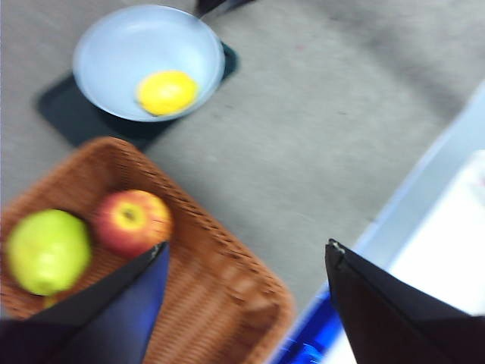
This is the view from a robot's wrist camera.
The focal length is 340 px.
In the image, to point at the basket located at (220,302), up or down for the end effector? Answer: down
Please find the distance between the lemon and the gripper's fingertips. Report lengths in metres. Answer: 0.357 m
fingertips to the basket, forward component along the gripper's pointing direction only? Report lengths in metres. Answer: 0.201 m
